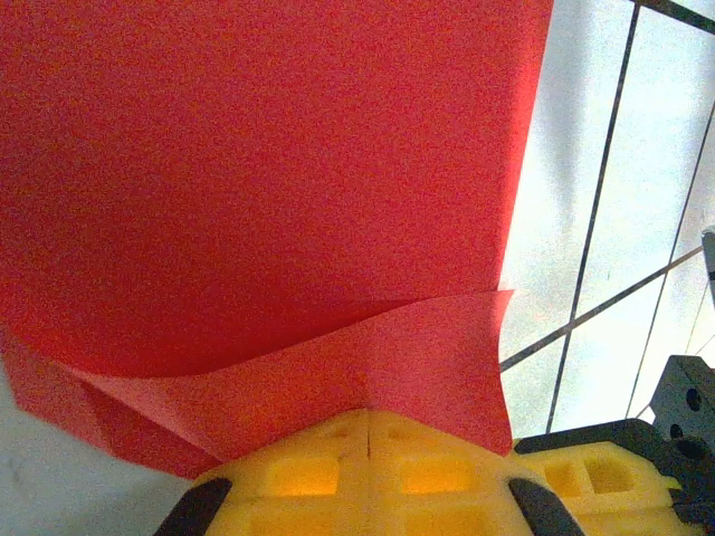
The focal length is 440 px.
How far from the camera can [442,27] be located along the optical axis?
0.076 metres

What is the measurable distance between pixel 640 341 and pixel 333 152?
0.217 m

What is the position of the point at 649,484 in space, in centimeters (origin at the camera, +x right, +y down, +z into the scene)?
(7.3, 5.3, 10.8)

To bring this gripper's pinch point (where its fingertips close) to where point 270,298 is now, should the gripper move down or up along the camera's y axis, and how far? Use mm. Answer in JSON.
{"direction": "up", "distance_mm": 30}

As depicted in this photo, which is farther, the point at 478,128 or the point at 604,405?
the point at 604,405

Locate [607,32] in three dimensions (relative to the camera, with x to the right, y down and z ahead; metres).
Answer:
(0.065, -0.062, 0.113)

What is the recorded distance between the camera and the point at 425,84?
0.253ft

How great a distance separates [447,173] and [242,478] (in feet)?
0.214

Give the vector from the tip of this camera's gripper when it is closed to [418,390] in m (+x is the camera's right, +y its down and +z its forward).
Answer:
(0.013, -0.007, 0.007)

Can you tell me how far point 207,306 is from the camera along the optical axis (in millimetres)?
63

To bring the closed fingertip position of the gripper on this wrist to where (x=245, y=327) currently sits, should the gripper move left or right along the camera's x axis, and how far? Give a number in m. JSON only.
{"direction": "left", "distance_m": 0.018}

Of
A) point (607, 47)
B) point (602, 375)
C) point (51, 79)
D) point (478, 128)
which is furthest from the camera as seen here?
point (602, 375)

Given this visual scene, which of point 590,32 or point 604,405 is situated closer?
point 590,32

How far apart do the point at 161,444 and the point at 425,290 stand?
0.056 meters

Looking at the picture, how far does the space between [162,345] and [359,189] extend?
39mm

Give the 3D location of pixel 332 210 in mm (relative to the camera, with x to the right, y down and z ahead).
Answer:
(-4, -10, 72)

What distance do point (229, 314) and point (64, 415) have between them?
24 mm

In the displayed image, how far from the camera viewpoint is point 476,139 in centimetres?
9.1

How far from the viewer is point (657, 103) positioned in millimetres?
147

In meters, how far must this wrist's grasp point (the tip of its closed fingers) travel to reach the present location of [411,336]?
0.023

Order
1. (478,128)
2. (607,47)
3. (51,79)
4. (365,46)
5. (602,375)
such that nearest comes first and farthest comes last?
(51,79) < (365,46) < (478,128) < (607,47) < (602,375)

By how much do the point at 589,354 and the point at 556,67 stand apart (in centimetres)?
11.8

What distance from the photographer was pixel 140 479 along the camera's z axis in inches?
2.52

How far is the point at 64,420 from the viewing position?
2.16 inches

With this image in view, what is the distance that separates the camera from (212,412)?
68mm

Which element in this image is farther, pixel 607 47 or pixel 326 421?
pixel 607 47

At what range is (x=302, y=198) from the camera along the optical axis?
68mm
